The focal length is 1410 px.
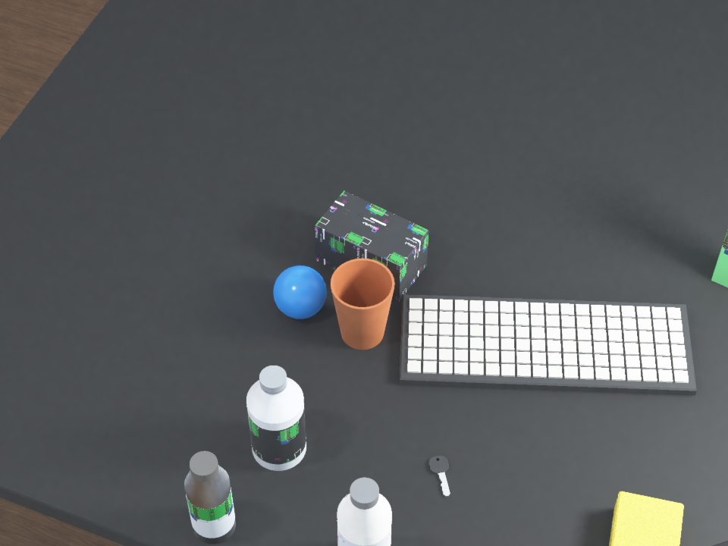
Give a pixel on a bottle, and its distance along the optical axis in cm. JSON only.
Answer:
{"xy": [277, 420], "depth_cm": 155.4}

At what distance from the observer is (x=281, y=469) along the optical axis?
5.362ft

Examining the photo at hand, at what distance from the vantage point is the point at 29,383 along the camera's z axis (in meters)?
1.711

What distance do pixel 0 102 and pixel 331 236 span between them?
1763mm

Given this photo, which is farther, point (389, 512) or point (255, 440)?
point (255, 440)

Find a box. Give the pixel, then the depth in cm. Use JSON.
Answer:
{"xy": [371, 240], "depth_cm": 175.7}

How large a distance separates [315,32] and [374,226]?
45.0cm

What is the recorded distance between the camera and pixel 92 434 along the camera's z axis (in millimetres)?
1666

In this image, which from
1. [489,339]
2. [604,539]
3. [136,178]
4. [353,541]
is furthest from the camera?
[136,178]

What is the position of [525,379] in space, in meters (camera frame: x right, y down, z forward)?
(0.196, 0.129, 1.699)

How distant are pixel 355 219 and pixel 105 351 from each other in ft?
1.155

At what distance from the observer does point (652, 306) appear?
5.797 ft

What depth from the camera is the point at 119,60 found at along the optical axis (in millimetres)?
2059

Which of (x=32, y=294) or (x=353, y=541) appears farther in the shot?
(x=32, y=294)

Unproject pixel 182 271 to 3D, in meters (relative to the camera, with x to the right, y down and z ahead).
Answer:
(-0.235, -0.002, 1.818)

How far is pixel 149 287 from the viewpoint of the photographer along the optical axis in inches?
70.92

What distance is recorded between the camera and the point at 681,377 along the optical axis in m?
1.698

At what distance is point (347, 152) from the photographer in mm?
1947

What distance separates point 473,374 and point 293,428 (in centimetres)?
25.2
